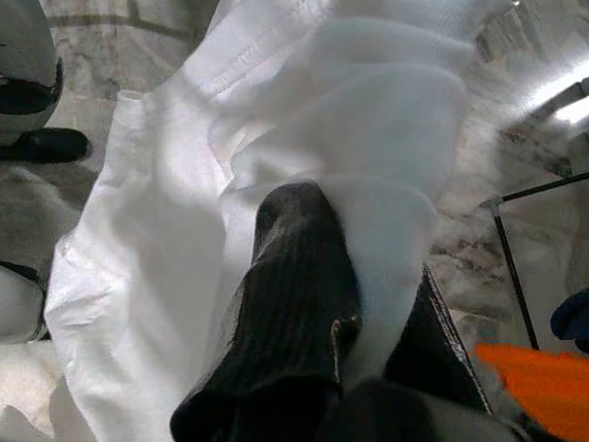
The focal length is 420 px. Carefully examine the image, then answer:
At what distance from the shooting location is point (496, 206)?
1.182m

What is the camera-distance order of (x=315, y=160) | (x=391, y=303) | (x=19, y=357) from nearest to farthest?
(x=391, y=303) → (x=315, y=160) → (x=19, y=357)

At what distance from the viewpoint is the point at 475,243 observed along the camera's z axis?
3.801 feet

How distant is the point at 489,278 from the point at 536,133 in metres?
0.614

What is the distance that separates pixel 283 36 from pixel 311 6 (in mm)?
14

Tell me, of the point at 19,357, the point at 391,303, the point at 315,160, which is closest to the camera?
the point at 391,303

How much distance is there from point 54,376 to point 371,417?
2.575 ft

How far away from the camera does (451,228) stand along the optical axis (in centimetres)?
112.9

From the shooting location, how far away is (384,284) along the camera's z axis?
60 mm

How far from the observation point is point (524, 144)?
137.5 cm

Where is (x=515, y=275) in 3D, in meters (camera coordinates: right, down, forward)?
(0.625, 0.154, 1.169)

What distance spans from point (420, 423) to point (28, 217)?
0.825 m

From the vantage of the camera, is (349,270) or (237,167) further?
(237,167)

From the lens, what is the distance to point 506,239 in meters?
1.179

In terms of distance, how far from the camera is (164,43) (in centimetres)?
89.2

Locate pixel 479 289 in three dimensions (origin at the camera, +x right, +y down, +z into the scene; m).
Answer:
(0.502, 0.184, 1.124)

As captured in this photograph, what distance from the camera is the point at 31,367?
2.237 ft

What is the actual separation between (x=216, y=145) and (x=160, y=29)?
0.878 m

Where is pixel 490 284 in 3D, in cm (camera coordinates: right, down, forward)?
(54.4, 17.7, 114.8)

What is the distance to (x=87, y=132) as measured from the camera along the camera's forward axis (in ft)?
2.586

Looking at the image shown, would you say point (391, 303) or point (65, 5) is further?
point (65, 5)

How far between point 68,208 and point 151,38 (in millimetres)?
405
